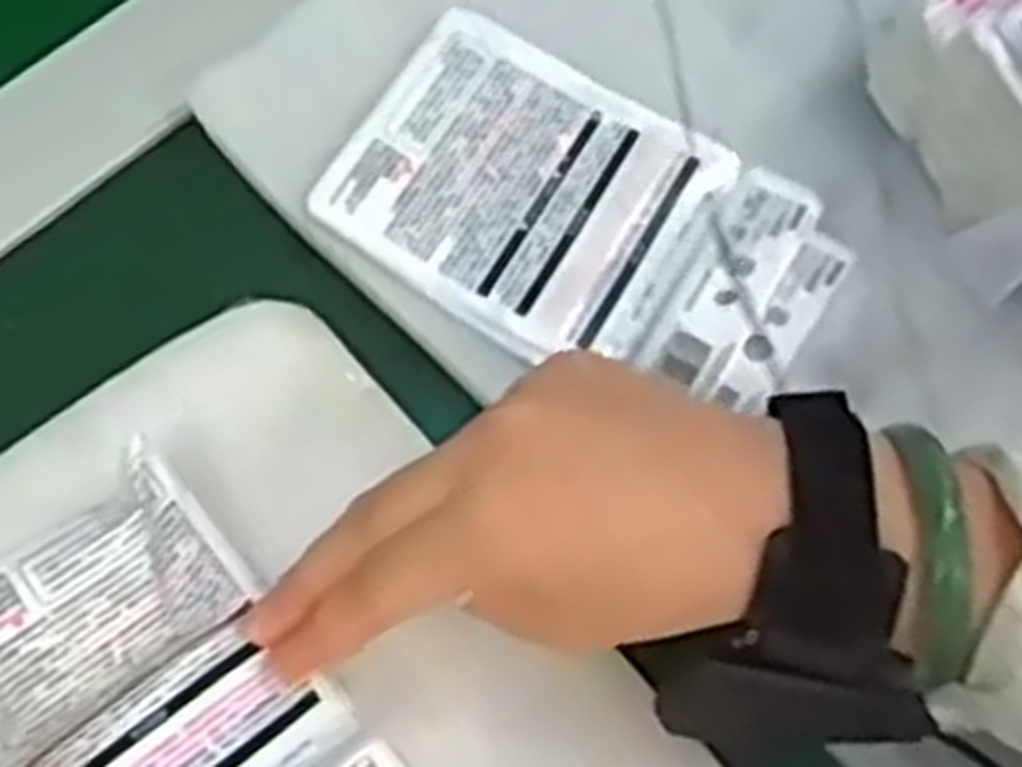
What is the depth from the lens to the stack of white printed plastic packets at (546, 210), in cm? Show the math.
Edges: (362, 120), (801, 351)
Real size parallel to the image plane ≈ 16.3 cm
Apparent size = sqrt((801 - 362)^2 + (351 - 120)^2) = 496 px
Focal length ≈ 1540 px
Depth = focal length * real size / apparent size = 1540 * 16.3 / 496 = 50.6 cm
